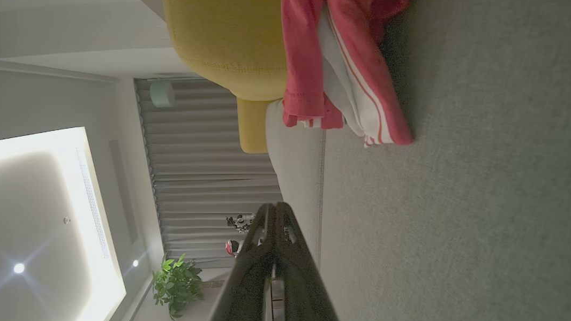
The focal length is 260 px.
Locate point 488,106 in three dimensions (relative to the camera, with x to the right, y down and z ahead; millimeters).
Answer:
(102, -27, 138)

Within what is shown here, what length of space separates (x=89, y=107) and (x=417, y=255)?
3679 mm

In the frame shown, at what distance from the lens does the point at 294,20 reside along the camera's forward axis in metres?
0.21

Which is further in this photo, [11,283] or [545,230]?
[11,283]

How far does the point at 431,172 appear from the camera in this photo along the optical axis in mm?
176

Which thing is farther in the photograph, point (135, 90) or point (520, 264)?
point (135, 90)

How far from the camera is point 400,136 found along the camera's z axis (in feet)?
0.63

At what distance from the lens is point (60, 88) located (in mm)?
2509

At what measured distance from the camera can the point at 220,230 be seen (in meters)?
4.07

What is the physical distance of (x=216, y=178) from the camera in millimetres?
3930

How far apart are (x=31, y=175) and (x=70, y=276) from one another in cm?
113.5

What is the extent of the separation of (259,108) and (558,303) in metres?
2.86

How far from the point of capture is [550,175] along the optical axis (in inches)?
4.38

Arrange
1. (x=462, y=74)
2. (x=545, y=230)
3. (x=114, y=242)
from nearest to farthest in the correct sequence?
(x=545, y=230)
(x=462, y=74)
(x=114, y=242)

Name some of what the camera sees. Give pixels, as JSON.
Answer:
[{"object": "garment", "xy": [342, 57]}]

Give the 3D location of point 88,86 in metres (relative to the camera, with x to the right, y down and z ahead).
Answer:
(-2.242, -0.847, 2.962)

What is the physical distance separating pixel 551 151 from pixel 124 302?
4356 millimetres

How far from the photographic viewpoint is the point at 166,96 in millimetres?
3120
